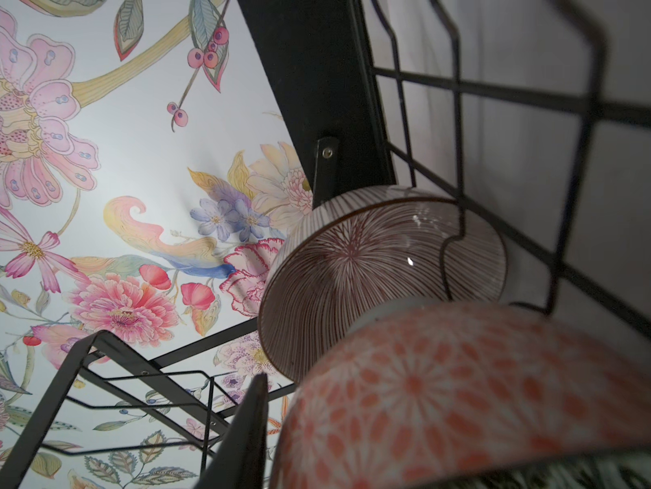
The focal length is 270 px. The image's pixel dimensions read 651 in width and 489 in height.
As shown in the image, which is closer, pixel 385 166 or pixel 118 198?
pixel 385 166

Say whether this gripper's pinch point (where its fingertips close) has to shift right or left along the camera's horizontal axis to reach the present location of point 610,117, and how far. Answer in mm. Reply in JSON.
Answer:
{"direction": "right", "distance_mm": 60}

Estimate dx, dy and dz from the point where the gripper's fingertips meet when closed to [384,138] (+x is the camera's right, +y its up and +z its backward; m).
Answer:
(0.041, 0.097, -0.045)

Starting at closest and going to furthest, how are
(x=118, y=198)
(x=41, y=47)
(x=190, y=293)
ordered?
(x=41, y=47)
(x=118, y=198)
(x=190, y=293)

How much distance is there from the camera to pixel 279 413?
48.7cm

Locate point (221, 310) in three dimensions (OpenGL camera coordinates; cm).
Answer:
(-13.7, -7.9, -34.5)

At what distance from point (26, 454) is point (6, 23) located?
26.3 cm

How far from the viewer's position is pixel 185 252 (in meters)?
0.291

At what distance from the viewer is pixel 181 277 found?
12.06 inches

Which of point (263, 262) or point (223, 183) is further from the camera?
point (263, 262)

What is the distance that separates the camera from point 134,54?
19.4cm

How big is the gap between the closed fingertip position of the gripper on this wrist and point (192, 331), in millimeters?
312

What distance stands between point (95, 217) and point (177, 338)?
7.10 inches

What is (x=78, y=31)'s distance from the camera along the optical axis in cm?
17.9

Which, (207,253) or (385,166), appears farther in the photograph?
(207,253)

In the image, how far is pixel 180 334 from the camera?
1.147 ft

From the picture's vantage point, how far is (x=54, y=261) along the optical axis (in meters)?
0.259

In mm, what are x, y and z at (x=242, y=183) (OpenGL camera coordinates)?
(-85, 58, -266)

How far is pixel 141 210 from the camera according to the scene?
25.6 cm

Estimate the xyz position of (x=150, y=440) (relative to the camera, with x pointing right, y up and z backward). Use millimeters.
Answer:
(-303, -317, -452)

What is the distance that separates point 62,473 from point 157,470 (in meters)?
0.155

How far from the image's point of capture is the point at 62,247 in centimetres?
25.5

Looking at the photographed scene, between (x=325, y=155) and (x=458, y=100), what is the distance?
0.219ft

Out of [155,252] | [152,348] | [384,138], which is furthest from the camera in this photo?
[152,348]

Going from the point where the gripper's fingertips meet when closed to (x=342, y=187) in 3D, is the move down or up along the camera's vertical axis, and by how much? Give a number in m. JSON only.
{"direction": "up", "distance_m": 0.076}

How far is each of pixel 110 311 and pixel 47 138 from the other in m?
0.193

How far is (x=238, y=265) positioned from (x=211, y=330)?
0.354 ft
